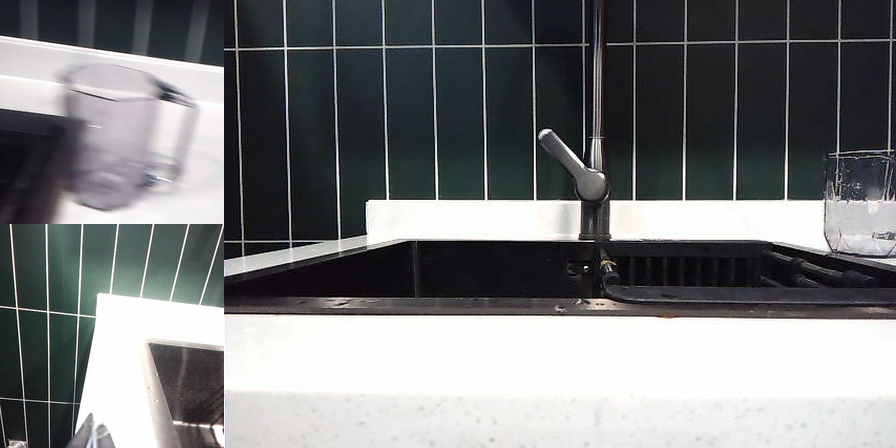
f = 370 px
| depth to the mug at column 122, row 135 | 27.8 cm |
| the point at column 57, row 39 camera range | 53.3 cm |
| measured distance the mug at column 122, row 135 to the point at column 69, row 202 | 7.8 cm |
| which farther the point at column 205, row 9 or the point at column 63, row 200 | the point at column 205, row 9 |
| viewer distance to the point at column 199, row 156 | 39.9 cm |
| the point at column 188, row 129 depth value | 45.7 cm |
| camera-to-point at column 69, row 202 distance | 30.9 cm |
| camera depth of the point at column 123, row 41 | 52.5 cm |
